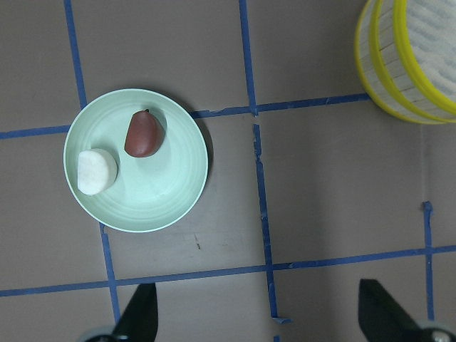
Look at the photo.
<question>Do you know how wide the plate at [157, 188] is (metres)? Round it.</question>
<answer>0.20 metres</answer>
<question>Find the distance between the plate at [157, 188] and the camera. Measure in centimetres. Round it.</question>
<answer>48 centimetres</answer>
